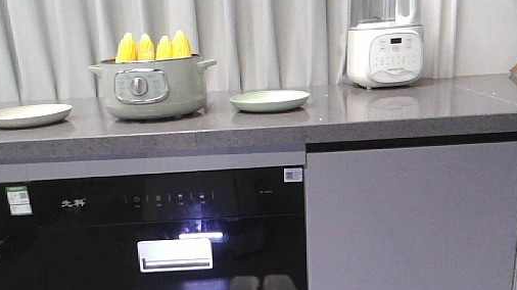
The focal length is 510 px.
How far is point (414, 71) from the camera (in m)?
1.42
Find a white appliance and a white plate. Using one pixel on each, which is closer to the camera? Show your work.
White appliance: pixel (383, 45), depth ≈ 139.2 cm
White plate: pixel (277, 103), depth ≈ 115.8 cm
Comparison: 115.8 < 139.2
Closer: white plate
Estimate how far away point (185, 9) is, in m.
1.55
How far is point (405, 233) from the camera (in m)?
1.11
